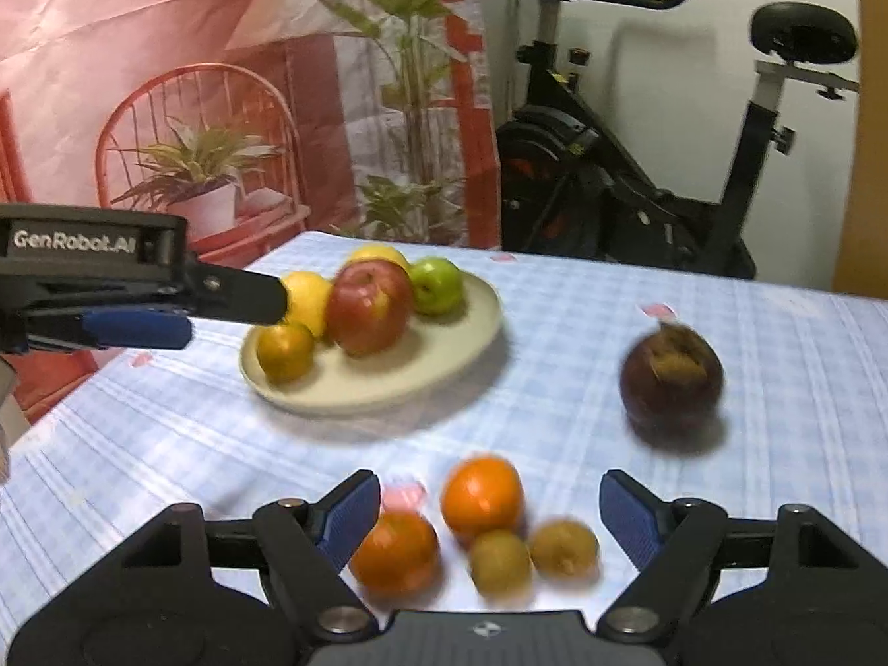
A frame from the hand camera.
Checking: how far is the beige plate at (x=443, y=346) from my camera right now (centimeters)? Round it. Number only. 35
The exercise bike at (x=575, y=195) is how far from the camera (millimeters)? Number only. 1148
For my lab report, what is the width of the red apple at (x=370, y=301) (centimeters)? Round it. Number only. 6
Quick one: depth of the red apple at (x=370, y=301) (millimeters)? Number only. 312
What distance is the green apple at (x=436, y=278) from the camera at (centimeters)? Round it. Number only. 36
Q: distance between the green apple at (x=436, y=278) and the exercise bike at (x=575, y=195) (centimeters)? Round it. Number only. 90
